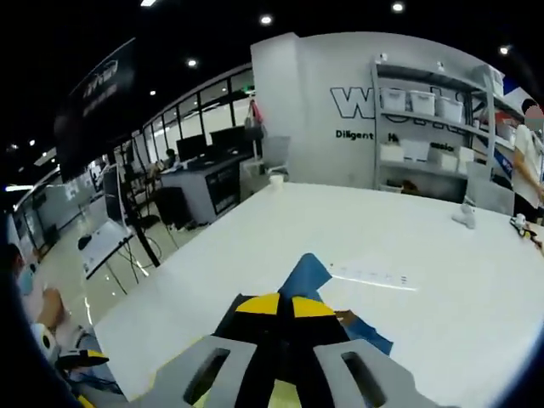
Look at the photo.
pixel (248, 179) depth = 232 cm
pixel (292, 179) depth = 268 cm
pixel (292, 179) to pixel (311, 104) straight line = 117 cm
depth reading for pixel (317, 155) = 252 cm
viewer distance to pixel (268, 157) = 234 cm
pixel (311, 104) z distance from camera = 219 cm
